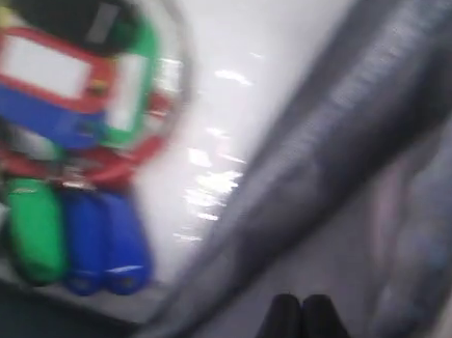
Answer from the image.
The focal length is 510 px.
In this shot, the vertical image direction of the green tag at (37, 227) with respect to the white printed label at (46, 69) is down.
Centring the green tag at (37, 227) horizontally in the photo means moving it to the right.
